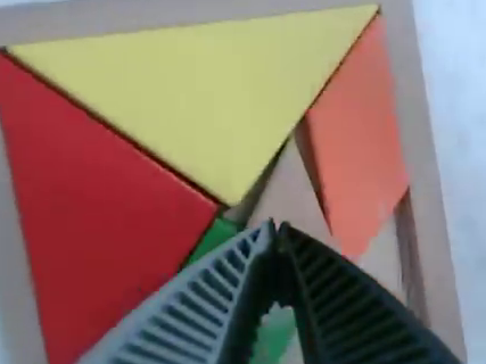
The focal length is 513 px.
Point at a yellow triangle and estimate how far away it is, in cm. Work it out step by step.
Position in the image: (193, 82)
Edge pixels: (191, 24), (210, 193)
Size in pixels = √((210 − 191)² + (193 − 24)²) = 170 px
Physical size ≈ 4.5 cm
Depth = focal length × physical size ÷ size in pixels = 513 × 4.5 ÷ 170 = 13.6 cm
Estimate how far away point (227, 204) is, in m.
0.137
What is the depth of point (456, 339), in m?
0.150
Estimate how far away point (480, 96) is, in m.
0.159
